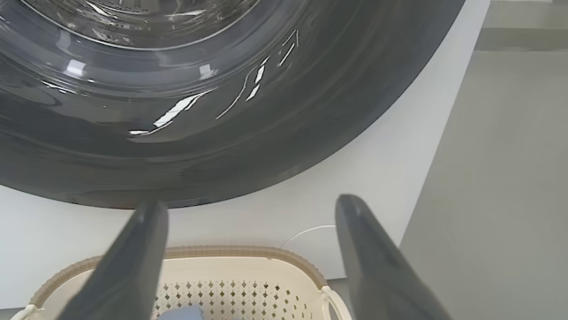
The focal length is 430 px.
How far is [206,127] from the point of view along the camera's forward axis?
1.140 feet

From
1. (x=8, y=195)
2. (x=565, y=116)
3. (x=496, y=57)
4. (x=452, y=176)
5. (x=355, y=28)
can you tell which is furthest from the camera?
(x=496, y=57)

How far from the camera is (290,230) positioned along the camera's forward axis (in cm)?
49.7

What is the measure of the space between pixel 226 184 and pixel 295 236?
0.514ft

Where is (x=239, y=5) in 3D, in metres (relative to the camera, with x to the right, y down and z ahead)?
(-0.037, -0.128, 0.356)

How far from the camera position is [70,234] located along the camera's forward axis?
1.436ft

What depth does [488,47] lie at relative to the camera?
1.221 m

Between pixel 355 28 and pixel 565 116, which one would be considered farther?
pixel 565 116

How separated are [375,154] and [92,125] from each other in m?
0.265

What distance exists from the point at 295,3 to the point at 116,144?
0.589ft

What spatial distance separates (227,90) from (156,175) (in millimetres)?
93

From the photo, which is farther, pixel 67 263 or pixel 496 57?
pixel 496 57

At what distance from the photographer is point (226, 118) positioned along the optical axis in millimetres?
346

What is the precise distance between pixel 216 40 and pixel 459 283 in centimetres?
46.7

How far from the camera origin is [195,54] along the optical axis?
0.362 metres

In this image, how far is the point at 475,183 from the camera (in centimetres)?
77.6

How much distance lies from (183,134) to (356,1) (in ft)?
0.544

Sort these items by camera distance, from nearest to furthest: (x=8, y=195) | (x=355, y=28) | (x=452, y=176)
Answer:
1. (x=355, y=28)
2. (x=8, y=195)
3. (x=452, y=176)

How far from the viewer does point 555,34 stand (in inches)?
49.19

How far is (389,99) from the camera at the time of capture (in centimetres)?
34.2

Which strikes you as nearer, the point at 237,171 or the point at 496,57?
the point at 237,171

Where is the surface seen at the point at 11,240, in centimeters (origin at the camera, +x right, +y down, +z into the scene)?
(-27.3, 8.1, 42.8)

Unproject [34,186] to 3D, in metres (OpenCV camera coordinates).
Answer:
(-0.207, 0.023, 0.355)
